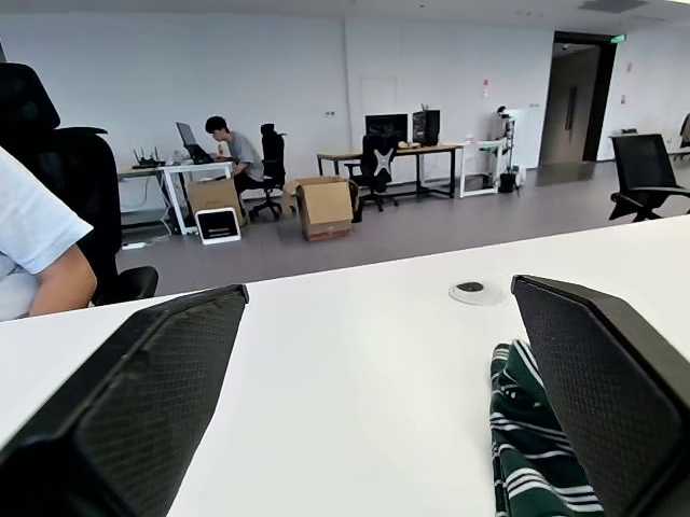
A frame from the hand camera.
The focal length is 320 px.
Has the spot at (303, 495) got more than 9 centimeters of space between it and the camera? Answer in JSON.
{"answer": true}
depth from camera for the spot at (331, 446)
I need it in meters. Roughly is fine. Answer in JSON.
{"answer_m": 0.25}
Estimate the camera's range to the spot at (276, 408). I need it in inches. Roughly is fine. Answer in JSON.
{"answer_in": 11}
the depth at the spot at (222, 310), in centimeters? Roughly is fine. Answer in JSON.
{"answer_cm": 8}
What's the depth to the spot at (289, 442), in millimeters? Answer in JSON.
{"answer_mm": 253}
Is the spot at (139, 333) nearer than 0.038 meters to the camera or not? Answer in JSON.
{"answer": false}
